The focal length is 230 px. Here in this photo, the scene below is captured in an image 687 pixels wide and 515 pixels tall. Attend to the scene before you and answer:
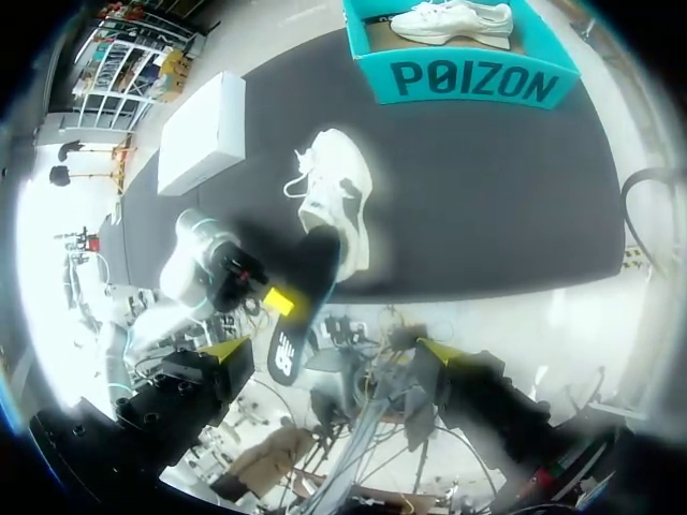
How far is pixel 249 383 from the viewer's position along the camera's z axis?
6.128 ft

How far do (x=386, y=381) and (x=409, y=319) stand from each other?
0.384 m

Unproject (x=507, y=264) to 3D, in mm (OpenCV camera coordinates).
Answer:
(316, 7, 335)

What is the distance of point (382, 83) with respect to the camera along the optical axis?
0.984ft

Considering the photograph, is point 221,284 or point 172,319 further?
point 172,319

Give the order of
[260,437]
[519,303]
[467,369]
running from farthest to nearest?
[260,437]
[519,303]
[467,369]

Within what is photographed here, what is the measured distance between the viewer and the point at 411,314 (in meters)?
1.070

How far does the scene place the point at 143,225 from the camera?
0.889 m

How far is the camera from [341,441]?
124.2cm

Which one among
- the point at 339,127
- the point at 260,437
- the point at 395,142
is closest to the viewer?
the point at 395,142

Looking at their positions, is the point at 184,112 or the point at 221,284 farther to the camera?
the point at 184,112

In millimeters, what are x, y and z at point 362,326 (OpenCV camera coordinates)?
(133, 351, 1166)

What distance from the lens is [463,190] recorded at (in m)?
0.350

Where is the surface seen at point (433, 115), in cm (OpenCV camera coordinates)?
(18.5, -27.9, 34.3)

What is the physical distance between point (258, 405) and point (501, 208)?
8.190 feet

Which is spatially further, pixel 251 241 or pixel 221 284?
pixel 251 241

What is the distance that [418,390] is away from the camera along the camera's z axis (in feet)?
2.858

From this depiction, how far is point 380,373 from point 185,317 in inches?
40.07

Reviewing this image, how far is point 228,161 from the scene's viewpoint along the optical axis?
1.694 ft

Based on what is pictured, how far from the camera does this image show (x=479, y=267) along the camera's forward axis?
358 mm

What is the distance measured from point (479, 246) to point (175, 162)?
823 mm

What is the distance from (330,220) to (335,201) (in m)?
0.037

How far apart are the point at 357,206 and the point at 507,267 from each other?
0.305 metres
